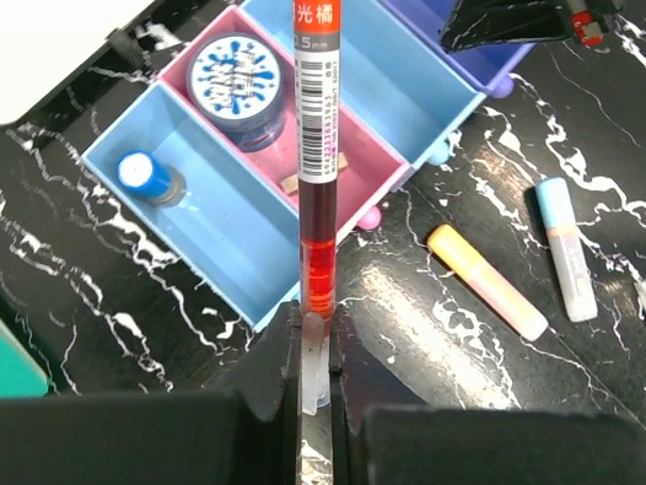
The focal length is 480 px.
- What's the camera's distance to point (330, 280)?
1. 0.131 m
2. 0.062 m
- 1.
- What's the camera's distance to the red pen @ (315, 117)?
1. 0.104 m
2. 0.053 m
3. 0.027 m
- 1.
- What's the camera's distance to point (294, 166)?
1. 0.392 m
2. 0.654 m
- 1.
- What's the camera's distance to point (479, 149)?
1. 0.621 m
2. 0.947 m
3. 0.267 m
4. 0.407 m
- 4.
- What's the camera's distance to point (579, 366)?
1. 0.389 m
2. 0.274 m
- 1.
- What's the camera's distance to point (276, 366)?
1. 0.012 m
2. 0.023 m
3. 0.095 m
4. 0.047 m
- 3.
